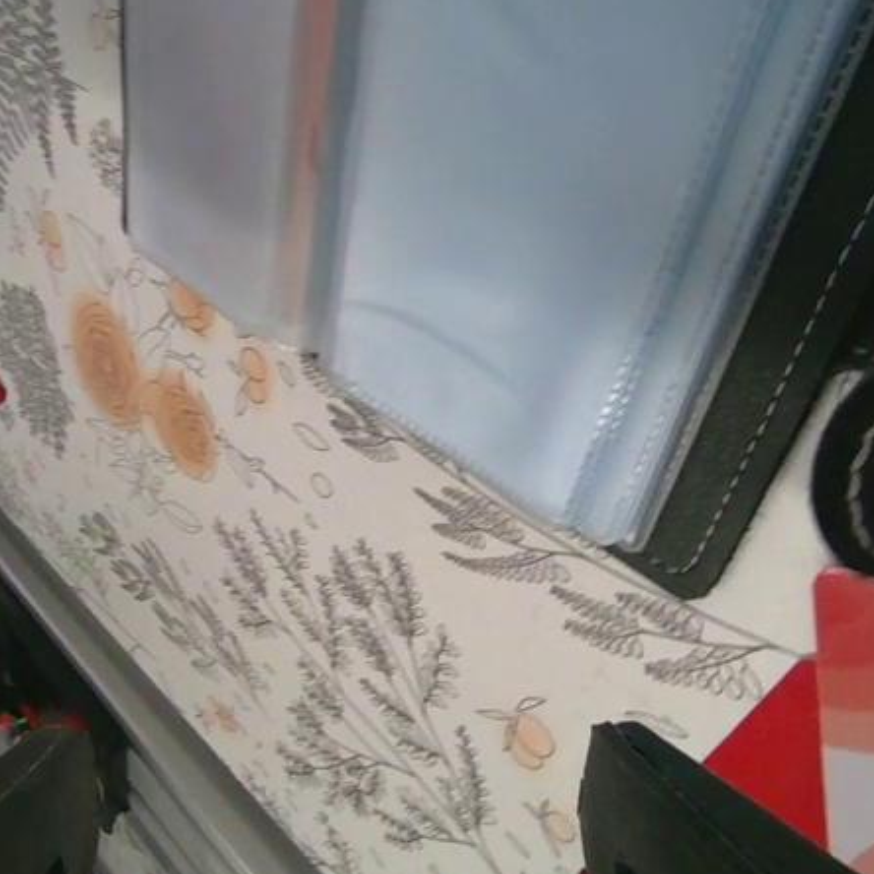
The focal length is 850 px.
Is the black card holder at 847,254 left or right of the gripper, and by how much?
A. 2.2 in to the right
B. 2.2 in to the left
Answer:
A
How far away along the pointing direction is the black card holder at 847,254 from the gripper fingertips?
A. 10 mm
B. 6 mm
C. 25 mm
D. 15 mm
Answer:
C
